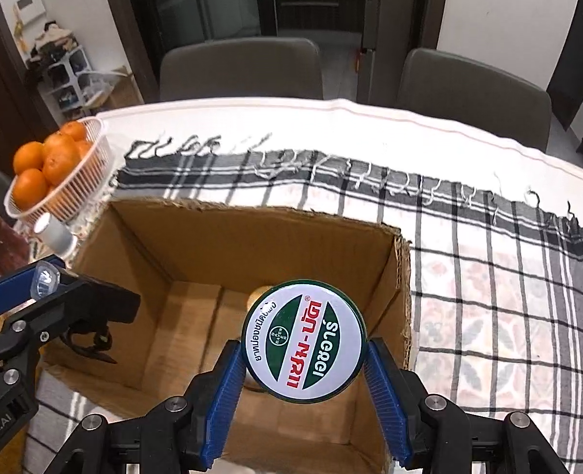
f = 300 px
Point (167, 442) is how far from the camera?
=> 57 millimetres
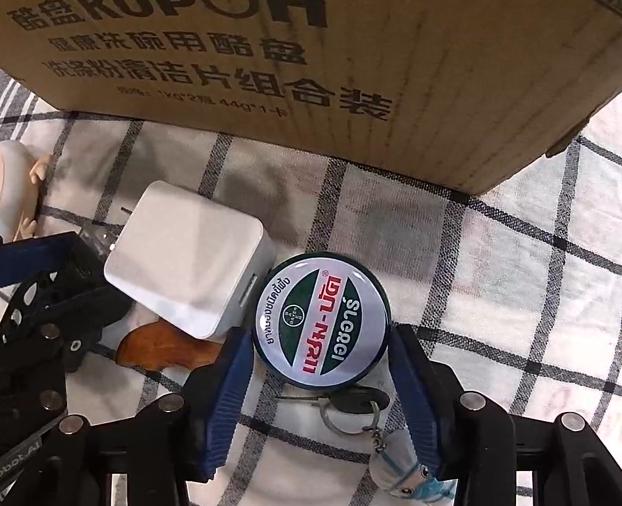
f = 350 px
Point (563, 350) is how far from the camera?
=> 123 millimetres
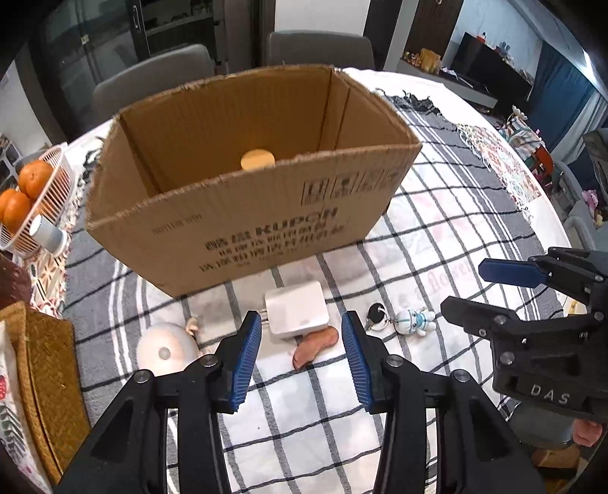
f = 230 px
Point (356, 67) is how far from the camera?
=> 561 millimetres
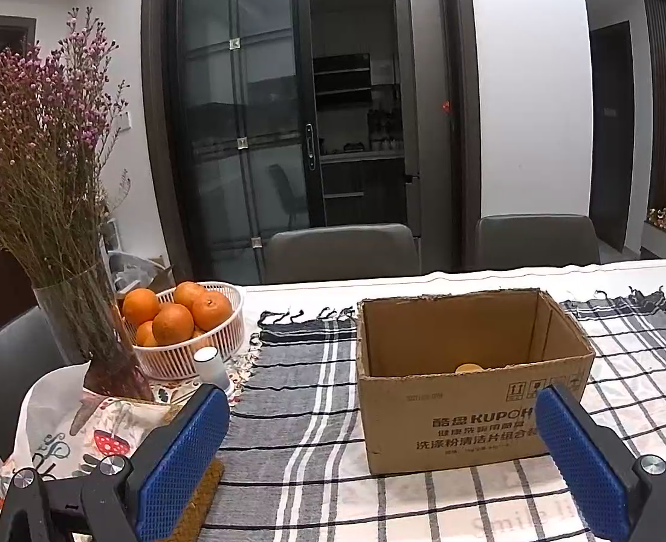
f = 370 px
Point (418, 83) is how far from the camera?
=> 1621 millimetres
